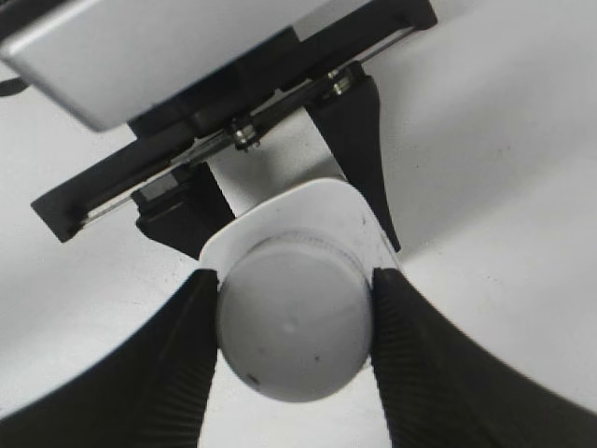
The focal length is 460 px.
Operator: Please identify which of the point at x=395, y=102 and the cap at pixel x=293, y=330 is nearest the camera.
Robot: cap at pixel x=293, y=330
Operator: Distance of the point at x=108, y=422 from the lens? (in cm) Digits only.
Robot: 6
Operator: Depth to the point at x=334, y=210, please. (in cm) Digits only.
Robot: 13
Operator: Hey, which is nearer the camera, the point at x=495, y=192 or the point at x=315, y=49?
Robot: point at x=315, y=49
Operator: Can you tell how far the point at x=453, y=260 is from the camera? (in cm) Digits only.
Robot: 22
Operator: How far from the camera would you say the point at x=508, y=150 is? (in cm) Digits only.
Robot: 20
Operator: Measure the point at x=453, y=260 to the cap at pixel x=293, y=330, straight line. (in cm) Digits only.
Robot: 14
